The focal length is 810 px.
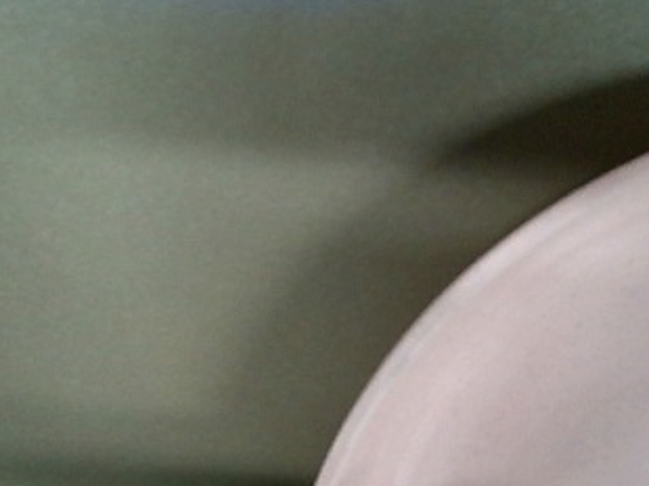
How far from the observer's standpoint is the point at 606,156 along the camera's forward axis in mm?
136

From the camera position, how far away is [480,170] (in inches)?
5.40

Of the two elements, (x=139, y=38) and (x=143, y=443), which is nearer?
(x=139, y=38)

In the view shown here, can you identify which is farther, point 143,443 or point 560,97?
point 143,443

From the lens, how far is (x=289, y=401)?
153 mm

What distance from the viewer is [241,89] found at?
0.134 meters

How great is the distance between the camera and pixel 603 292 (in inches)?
5.42

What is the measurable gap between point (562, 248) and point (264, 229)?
0.050 m

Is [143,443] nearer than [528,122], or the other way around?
[528,122]

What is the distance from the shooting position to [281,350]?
14.9 centimetres

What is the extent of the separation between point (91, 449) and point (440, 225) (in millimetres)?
81

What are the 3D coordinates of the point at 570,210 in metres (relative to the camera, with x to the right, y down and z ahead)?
(0.039, -0.005, 0.129)

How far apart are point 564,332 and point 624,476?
3.6 centimetres

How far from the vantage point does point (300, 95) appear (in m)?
0.134

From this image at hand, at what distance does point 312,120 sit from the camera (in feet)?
0.444

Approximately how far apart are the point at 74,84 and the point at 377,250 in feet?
0.185

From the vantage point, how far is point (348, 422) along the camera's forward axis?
140 millimetres

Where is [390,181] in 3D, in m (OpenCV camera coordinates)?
(0.011, -0.010, 0.138)

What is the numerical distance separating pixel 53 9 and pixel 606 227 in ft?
0.308

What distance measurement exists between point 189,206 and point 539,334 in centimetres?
6.5

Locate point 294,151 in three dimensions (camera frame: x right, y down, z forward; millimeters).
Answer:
(-5, -15, 137)
